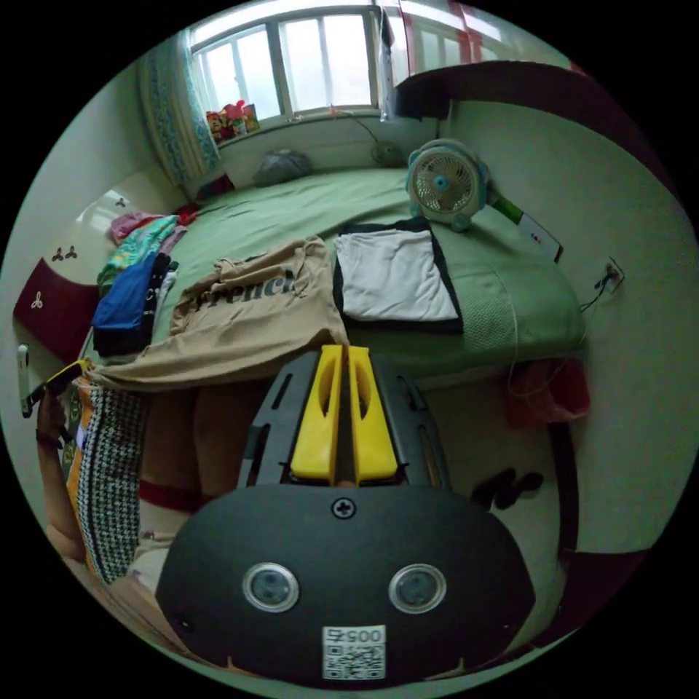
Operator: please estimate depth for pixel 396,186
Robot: Roughly 41.5 in
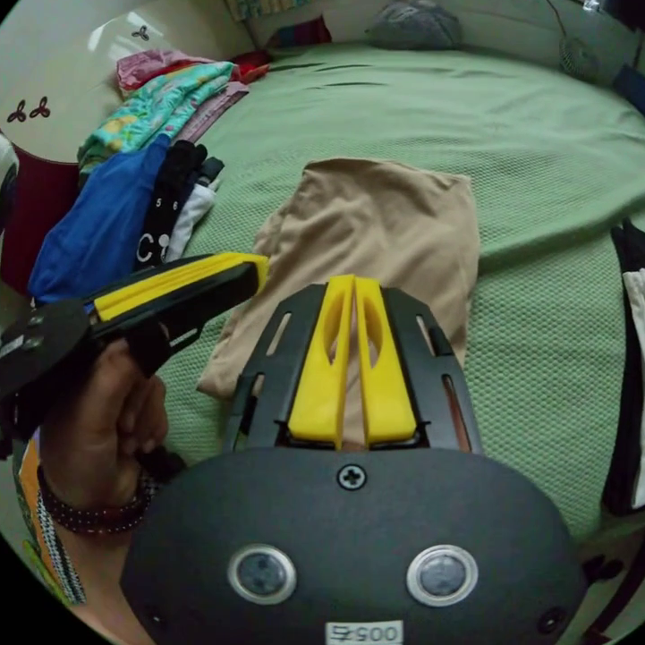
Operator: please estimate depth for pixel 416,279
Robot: Roughly 11.9 in
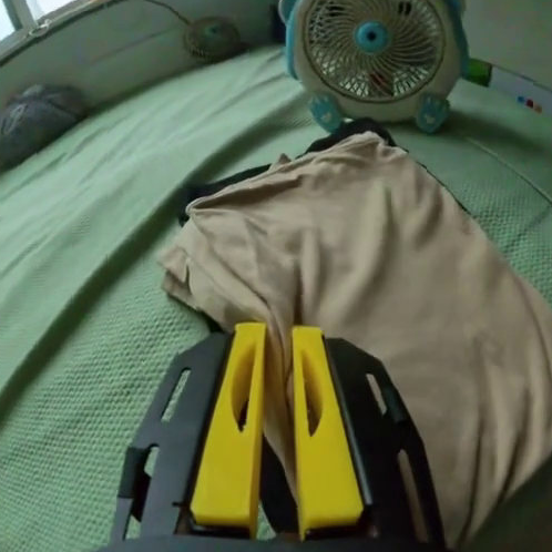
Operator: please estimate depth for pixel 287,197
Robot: Roughly 15.7 in
